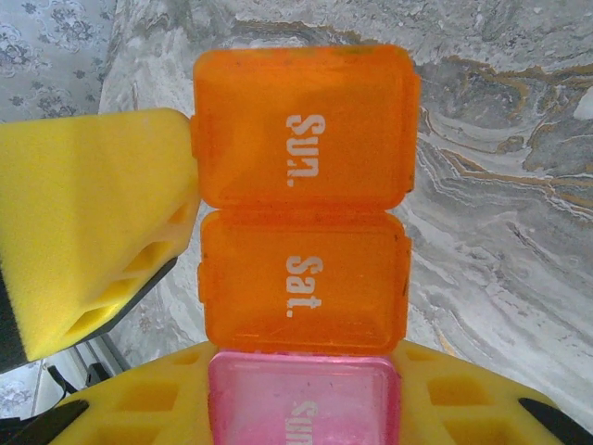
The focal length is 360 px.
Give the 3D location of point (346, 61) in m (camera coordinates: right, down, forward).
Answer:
(0.009, -0.029, 0.065)

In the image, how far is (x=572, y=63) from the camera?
0.134 meters

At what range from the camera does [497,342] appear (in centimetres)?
14.5

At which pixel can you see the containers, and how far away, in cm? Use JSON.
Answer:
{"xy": [303, 232], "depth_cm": 6.9}

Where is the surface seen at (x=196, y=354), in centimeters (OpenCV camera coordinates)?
(-2.3, 3.0, 8.3)

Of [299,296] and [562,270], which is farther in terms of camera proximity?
[562,270]

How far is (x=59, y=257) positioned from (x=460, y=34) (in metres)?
0.177

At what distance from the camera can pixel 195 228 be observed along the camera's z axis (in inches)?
11.66

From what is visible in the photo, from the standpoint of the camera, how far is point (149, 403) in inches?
2.79

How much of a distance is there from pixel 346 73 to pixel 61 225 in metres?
0.065

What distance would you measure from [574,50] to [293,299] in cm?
14.5

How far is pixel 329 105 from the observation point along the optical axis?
0.066 m

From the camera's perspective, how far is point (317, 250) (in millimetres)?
69

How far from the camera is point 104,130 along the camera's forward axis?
0.237 feet

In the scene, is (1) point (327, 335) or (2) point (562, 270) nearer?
(1) point (327, 335)

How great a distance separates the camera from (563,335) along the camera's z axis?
13.1 centimetres
